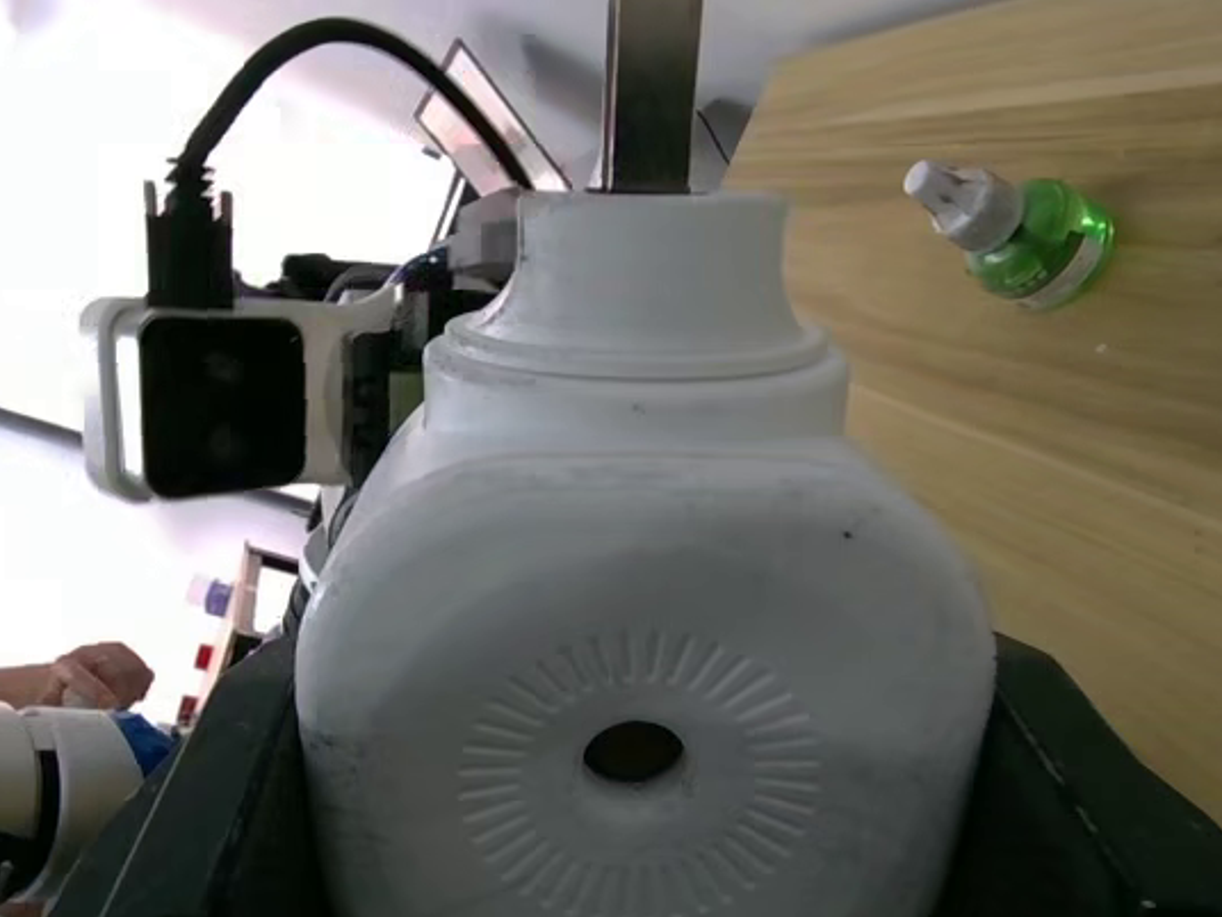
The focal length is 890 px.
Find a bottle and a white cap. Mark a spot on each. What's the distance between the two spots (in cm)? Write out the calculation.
Bottle: at (1033, 238), depth ~ 32.2 cm
White cap: at (974, 204), depth ~ 31.7 cm
Difference in the image plane ~ 2.7 cm
Depth difference = 32.2 - 31.7 = 0.5 cm
Distance = sqrt(difference in the image plane**2 + depth difference**2) = sqrt(2.7**2 + 0.5**2) = 2.7 cm
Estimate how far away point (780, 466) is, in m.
0.07
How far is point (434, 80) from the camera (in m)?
0.25
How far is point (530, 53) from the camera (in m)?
0.90
